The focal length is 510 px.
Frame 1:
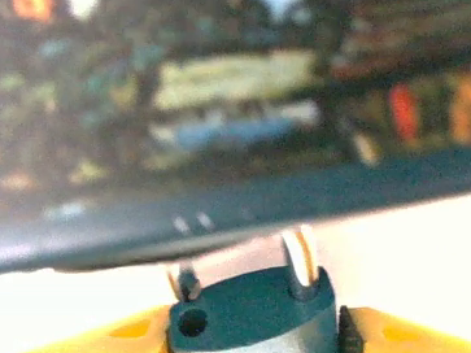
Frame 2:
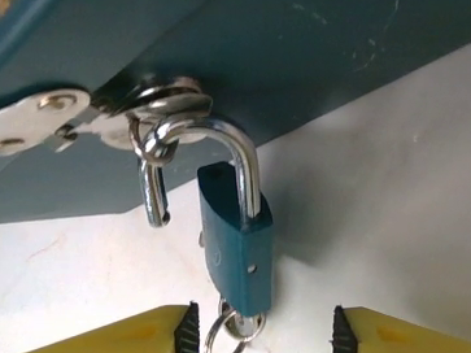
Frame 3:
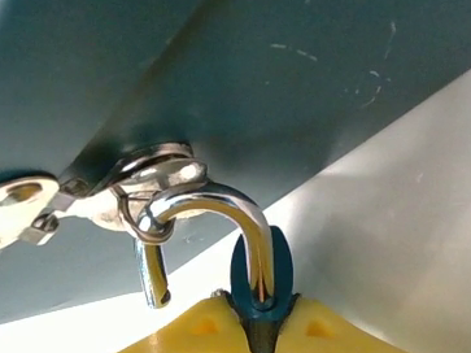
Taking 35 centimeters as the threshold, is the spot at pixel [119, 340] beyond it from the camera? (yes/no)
no
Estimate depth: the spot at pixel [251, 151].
9.0 centimeters.
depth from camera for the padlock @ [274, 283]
I'd estimate 9.0 centimeters.
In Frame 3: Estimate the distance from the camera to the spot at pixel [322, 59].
The camera is 6.9 centimeters from the spot at pixel [322, 59].
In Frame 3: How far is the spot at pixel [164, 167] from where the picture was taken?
Around 7.7 centimeters.
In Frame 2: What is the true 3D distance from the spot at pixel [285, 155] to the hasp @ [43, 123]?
About 6.3 centimeters.
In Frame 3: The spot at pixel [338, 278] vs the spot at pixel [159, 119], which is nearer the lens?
That would be the spot at pixel [159, 119].
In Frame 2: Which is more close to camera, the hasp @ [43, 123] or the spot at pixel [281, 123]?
The hasp @ [43, 123].
